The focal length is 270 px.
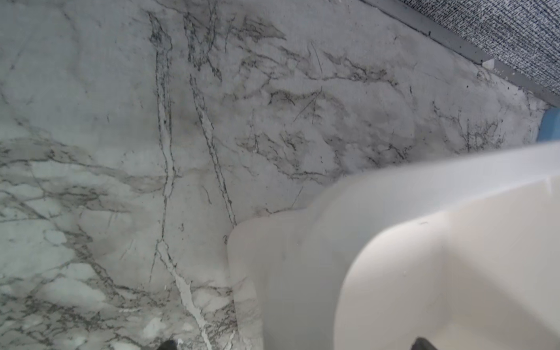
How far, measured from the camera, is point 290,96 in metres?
0.249

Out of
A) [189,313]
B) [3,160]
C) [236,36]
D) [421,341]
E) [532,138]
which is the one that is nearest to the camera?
[421,341]

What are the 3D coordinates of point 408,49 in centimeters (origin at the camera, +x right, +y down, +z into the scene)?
(15.0, -13.4, 31.6)

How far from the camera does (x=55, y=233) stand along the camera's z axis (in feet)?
0.567

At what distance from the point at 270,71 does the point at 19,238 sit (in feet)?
0.677

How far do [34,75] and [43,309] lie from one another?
0.444 feet

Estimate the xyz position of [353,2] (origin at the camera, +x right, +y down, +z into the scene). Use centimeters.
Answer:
(7.6, -16.2, 28.5)

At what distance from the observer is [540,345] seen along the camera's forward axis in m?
0.238

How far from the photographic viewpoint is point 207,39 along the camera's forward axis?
0.222 m

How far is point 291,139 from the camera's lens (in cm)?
24.6

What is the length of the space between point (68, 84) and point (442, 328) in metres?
0.419

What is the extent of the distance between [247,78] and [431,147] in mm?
237

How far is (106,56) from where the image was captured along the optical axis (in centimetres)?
19.3

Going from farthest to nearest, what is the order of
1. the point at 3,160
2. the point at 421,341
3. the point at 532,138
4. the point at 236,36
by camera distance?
the point at 532,138, the point at 236,36, the point at 3,160, the point at 421,341

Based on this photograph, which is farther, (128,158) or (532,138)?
(532,138)

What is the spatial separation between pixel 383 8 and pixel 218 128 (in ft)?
0.785

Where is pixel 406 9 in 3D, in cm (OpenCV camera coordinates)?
(15.7, -18.9, 34.0)

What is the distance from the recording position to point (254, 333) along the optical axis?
0.216m

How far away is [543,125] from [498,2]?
24.0cm

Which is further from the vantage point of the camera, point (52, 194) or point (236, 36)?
point (236, 36)

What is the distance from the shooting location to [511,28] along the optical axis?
37.1 cm

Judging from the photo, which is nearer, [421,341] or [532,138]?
[421,341]

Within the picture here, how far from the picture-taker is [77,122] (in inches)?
7.21
